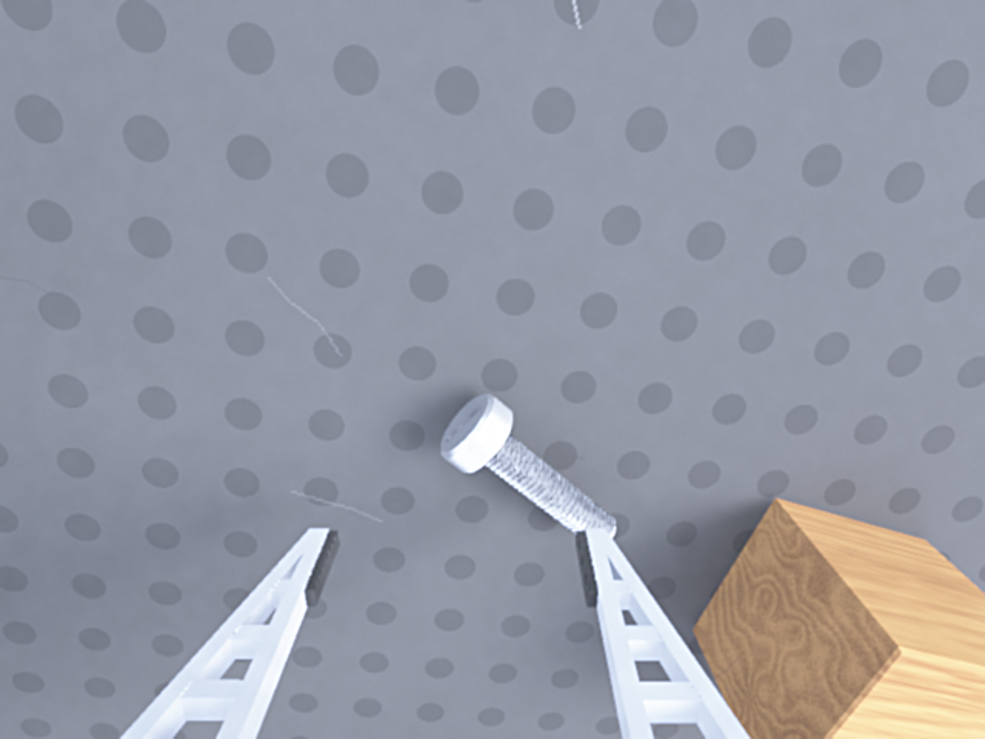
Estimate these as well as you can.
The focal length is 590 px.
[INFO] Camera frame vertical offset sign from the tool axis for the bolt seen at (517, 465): up
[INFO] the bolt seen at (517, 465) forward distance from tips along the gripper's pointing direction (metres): 0.014
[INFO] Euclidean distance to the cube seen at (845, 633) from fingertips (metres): 0.090
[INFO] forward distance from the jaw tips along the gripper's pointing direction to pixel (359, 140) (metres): 0.025
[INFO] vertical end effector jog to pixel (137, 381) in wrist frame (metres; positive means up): 0.029
